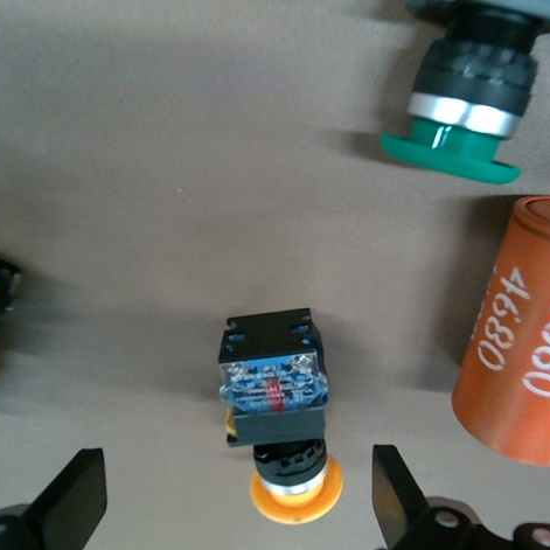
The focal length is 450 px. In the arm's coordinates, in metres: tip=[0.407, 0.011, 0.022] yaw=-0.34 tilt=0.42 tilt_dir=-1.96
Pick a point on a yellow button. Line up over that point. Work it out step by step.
Yellow button: pixel (278, 416)
Where the gripper would land: (246, 395)
Error right in the image ≈ 0.013 m
Error up in the image ≈ 0.020 m (measured in the arm's xy plane; from this camera angle, the point appears below the landing spot)
Image right, in the arm's axes = (cos(yaw), sin(yaw)) = (cos(-0.34), sin(-0.34)) = (0.943, -0.333)
Image up, in the arm's axes = (-sin(yaw), cos(yaw)) = (0.333, 0.943)
Move = error right · image right + error up · image up = 0.013 · (0.943, -0.333) + 0.020 · (0.333, 0.943) = (0.019, 0.015) m
New position = tip + move = (0.407, 0.011) + (0.019, 0.015) = (0.426, 0.026) m
Distance to move = √(0.019² + 0.015²) = 0.024 m
Lined up to begin with (within 0.02 m)? 0.024 ≥ 0.02, so no
